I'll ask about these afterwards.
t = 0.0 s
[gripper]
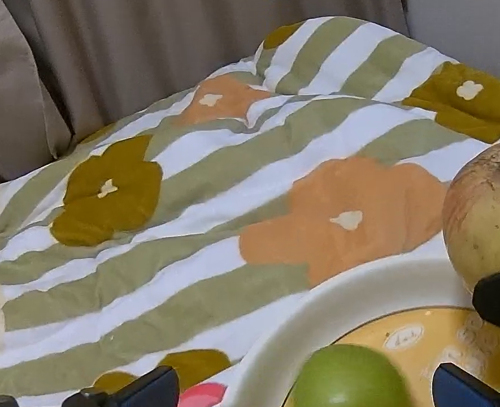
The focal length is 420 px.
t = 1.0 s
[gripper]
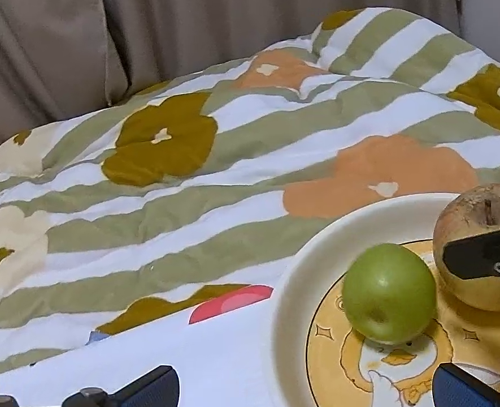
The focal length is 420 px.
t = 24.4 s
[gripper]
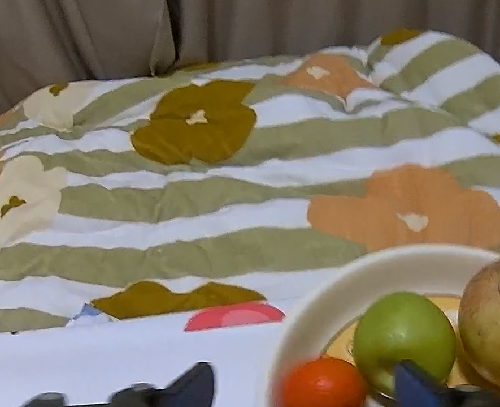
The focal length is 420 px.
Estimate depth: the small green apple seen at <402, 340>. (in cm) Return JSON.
{"estimate_cm": 17.0}

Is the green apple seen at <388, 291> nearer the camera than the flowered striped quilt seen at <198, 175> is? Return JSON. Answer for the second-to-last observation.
{"estimate": true}

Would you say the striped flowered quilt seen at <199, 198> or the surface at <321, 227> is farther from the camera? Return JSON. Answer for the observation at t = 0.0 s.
{"estimate": "striped flowered quilt seen at <199, 198>"}

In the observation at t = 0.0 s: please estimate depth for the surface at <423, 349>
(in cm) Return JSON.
{"estimate_cm": 19.5}

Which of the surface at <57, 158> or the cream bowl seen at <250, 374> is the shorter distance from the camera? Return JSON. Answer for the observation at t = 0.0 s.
{"estimate": "cream bowl seen at <250, 374>"}

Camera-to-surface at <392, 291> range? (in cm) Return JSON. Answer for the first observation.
{"estimate_cm": 21.5}

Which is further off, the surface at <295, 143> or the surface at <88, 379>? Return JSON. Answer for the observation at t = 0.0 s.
{"estimate": "surface at <295, 143>"}

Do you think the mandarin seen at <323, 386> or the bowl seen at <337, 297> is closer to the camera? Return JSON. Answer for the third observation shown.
{"estimate": "mandarin"}

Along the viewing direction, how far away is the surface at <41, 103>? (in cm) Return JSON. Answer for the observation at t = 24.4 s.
{"estimate_cm": 106.9}

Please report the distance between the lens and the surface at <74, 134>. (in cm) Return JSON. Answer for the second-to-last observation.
{"estimate_cm": 98.1}

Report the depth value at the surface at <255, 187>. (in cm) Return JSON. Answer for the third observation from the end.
{"estimate_cm": 64.9}

